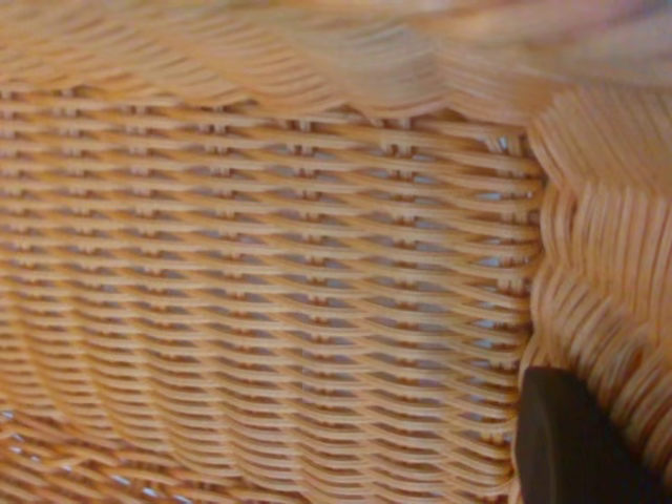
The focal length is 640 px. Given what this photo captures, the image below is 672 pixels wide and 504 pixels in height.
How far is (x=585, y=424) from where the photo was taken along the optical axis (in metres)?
0.102

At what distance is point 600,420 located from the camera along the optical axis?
105 mm

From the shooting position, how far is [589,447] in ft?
0.313

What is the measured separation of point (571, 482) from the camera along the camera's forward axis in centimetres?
8.7

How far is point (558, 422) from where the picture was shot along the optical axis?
0.102m

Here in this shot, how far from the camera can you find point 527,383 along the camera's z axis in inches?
4.74
